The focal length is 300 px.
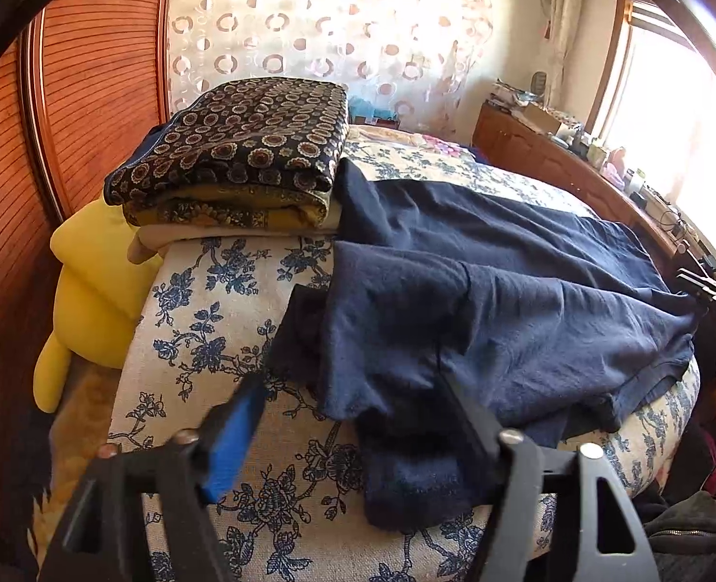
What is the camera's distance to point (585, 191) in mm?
1155

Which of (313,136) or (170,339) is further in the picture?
(313,136)

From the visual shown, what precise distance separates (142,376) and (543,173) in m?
1.94

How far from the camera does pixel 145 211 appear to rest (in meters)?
0.18

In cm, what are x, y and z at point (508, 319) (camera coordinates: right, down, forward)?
(7.4, 1.3, 13.4)

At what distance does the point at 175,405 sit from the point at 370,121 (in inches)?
77.28

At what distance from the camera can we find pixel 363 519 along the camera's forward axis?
0.325 feet

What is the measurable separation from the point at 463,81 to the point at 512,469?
2356 millimetres

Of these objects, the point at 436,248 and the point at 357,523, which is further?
the point at 436,248

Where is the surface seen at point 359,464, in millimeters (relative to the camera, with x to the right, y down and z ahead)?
(1, 76, 117)

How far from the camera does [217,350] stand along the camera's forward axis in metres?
0.14

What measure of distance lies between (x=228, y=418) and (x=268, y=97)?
0.30m

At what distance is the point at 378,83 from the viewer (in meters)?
1.66

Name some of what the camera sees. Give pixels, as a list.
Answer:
- dark navy garment (501,289)
- wooden headboard (91,91)
- yellow plush toy (91,289)

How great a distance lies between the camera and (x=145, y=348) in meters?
0.13

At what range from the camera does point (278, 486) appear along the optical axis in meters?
0.10

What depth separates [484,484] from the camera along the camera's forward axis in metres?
0.06

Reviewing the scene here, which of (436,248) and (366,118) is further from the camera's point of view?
(366,118)
